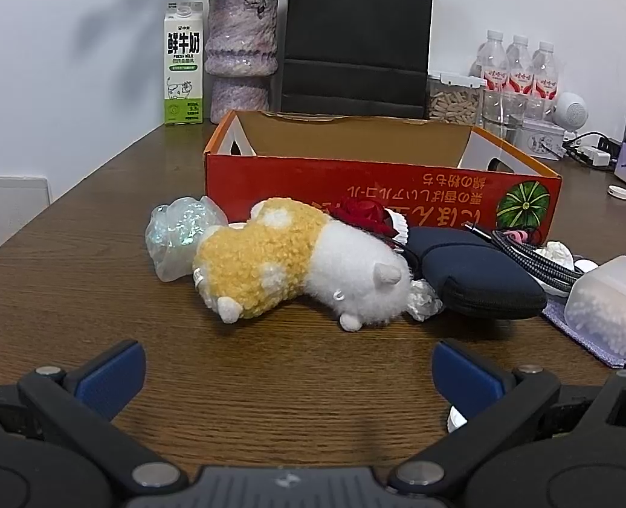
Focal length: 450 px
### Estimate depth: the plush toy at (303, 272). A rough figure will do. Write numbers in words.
twenty-nine centimetres

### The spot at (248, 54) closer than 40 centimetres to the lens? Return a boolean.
false

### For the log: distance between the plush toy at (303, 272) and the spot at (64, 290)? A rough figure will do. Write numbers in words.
eighteen centimetres

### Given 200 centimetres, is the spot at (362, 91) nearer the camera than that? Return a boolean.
true

